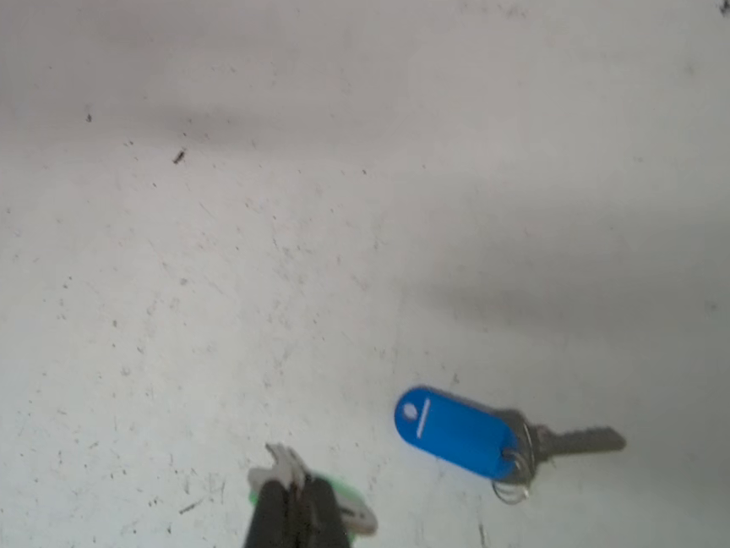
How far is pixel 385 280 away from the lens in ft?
0.90

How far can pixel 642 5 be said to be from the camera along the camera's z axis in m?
0.29

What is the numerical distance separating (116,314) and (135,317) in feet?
0.04

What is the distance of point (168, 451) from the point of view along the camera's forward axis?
26.6 cm

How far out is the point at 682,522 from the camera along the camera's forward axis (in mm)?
234

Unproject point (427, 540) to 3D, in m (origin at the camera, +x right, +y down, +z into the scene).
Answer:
(0.022, 0.094, 0.243)

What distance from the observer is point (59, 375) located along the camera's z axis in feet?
0.93

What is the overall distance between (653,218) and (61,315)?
29.1cm

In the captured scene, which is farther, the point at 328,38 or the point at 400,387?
the point at 328,38

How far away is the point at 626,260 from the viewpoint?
0.853 ft

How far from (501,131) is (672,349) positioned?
11.2 centimetres

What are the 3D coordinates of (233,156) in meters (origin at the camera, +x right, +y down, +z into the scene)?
(-0.074, -0.061, 0.304)

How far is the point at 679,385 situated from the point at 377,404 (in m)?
0.12

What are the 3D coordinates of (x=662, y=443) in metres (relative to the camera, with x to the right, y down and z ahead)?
(0.109, 0.057, 0.241)

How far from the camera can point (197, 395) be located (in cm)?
27.1

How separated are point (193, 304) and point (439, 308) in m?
0.12

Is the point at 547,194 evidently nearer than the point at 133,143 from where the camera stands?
Yes

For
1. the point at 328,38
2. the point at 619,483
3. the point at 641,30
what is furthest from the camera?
the point at 328,38

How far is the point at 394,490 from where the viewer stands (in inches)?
9.80

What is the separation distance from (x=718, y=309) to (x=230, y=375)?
20.6cm

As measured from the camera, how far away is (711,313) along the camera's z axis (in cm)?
25.0

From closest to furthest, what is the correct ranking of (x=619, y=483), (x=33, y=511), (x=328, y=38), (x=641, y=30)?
(x=619, y=483), (x=33, y=511), (x=641, y=30), (x=328, y=38)
